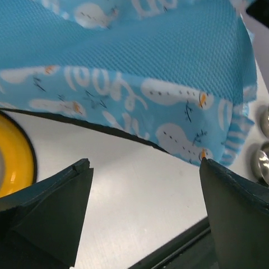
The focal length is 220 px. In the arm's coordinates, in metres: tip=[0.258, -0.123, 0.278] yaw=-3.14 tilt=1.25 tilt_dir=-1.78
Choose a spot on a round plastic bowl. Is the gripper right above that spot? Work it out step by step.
Round plastic bowl: at (20, 153)
Spot straight below the gripper: (61, 187)
Offset right in the image ≈ -0.069 m
Offset up in the image ≈ 0.044 m
Image right, in the arm's axes = (cos(yaw), sin(yaw)) = (cos(-3.14), sin(-3.14)) = (-1.000, -0.002)
Image up, in the arm's axes = (-sin(yaw), cos(yaw)) = (0.002, -1.000)
Move = offset right · image right + offset up · image up = -0.069 · (-1.000, -0.002) + 0.044 · (0.002, -1.000) = (0.069, -0.044) m
Target = tip + move = (0.258, -0.123) + (0.069, -0.044) = (0.327, -0.167) m
Length of the move = √(0.069² + (-0.044)²) = 0.082 m
Lined up (within 0.02 m)? 0.082 ≥ 0.02, so no
